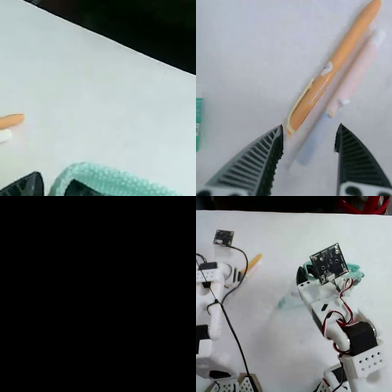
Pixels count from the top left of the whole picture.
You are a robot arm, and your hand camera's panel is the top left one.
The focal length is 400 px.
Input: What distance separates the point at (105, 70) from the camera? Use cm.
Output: ~45.5 cm
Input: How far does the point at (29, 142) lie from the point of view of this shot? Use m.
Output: ~0.374 m
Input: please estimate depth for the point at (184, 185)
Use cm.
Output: ~37.7 cm
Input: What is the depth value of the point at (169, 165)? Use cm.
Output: ~38.9 cm
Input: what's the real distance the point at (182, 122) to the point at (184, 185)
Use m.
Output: ~0.076 m
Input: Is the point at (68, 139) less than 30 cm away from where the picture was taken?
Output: No
